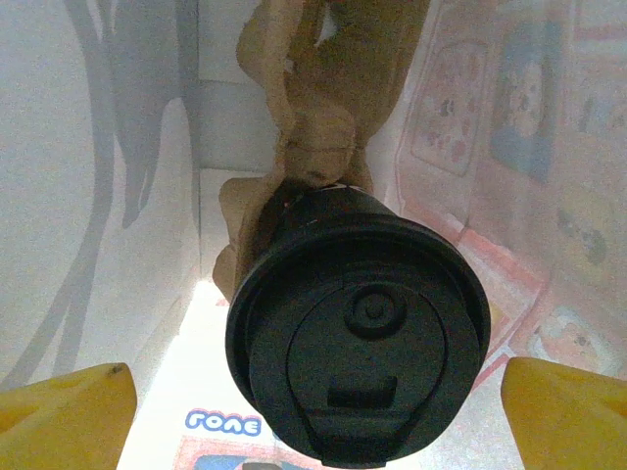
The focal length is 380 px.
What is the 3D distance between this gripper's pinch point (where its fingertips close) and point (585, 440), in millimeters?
54

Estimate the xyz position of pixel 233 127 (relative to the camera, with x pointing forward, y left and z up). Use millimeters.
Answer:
(209, 44, 59)

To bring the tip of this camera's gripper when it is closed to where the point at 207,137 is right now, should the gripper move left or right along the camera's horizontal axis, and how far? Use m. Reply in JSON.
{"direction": "left", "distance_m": 0.059}

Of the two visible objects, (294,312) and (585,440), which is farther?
(294,312)

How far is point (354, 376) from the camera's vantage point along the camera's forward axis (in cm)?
10.0

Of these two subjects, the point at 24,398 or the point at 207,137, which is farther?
the point at 207,137

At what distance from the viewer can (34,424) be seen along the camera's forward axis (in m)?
0.06

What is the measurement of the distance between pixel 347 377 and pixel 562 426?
4.8 centimetres

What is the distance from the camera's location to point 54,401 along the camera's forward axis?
71mm

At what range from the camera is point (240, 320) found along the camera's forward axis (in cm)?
9.3

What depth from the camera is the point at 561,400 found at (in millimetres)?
73

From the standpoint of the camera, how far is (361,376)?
100 millimetres

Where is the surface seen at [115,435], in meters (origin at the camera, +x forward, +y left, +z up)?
(0.086, 0.045, -0.045)

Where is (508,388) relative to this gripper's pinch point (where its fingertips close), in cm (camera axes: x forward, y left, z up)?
(-0.1, -4.6, -0.2)

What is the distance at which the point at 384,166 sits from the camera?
0.23 meters

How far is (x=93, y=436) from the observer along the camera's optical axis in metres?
0.08

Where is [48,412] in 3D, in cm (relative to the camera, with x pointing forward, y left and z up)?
(6.7, 4.7, -3.2)

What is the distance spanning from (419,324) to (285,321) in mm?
34

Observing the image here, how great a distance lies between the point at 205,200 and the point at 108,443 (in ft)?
0.50

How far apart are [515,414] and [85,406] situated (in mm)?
95

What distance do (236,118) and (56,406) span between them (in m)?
0.17

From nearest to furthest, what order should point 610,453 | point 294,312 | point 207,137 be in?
point 610,453 → point 294,312 → point 207,137

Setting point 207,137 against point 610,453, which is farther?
point 207,137

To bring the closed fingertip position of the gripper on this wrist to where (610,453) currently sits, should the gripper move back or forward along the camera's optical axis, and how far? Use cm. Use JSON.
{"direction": "back", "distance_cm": 3.1}

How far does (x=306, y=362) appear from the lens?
0.10m

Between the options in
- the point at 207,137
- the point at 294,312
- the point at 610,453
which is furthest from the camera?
the point at 207,137

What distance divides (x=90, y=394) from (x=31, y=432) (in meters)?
0.01
